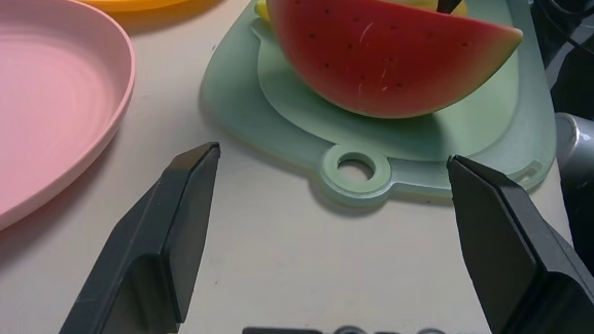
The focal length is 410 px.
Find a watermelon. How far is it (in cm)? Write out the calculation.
Position in the image: (383, 59)
Endpoints: (276, 35), (484, 81)
Apparent size = sqrt((484 - 276)**2 + (81 - 35)**2) = 213 px
Real size ~ 11.6 cm
Distance = focal length * real size / apparent size = 410 * 11.6 / 213 = 22.3 cm
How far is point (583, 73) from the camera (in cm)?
101.7
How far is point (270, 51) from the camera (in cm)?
28.2
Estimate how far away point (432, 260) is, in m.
0.186
